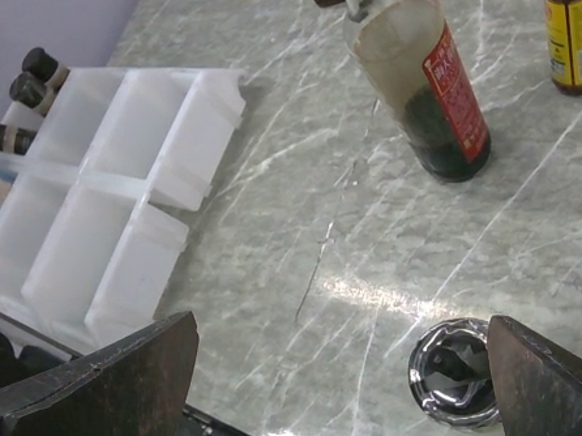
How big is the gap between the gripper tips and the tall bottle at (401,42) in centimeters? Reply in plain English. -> Approximately 22.5 cm.
